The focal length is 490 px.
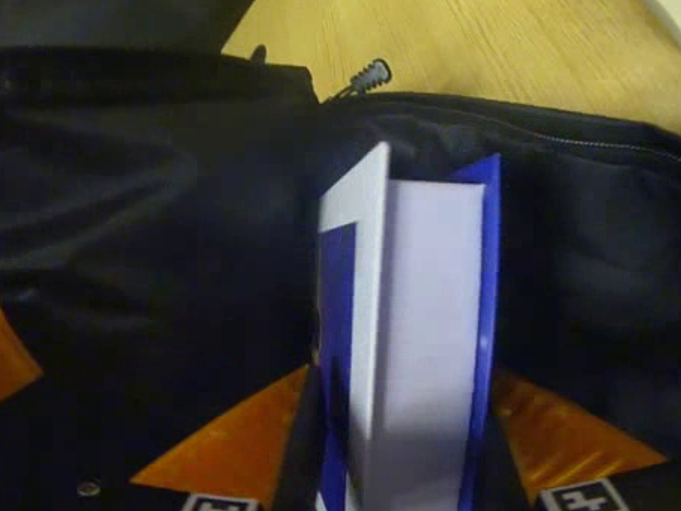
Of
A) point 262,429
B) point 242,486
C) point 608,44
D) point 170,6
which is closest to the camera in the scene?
point 242,486

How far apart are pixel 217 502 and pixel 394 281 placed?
0.207ft

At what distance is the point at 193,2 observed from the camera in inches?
21.99

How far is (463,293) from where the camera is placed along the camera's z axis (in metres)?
0.105

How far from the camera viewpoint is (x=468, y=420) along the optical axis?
0.351 feet

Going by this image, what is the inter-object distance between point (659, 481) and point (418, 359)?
0.060 m

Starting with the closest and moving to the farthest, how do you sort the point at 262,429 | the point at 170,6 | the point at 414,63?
the point at 262,429, the point at 414,63, the point at 170,6

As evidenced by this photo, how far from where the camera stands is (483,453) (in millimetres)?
97

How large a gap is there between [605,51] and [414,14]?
0.165 m

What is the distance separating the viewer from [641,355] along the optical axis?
6.11 inches

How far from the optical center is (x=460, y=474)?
0.106 meters

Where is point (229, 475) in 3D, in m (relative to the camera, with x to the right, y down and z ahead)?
(-0.023, 0.053, 0.090)

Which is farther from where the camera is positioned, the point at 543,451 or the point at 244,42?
the point at 244,42

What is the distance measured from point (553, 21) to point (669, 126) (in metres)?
0.097

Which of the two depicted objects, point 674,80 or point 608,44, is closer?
point 674,80

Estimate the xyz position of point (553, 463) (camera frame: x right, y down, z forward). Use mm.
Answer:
(43, 52, 86)

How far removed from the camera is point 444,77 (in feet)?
0.928

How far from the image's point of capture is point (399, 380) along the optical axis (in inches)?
4.11

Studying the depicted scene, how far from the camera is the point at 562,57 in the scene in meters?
0.210

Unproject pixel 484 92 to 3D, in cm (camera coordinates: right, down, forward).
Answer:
(8.4, -10.5, 25.5)

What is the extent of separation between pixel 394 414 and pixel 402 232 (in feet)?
0.154

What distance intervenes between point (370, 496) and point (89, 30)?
0.711m
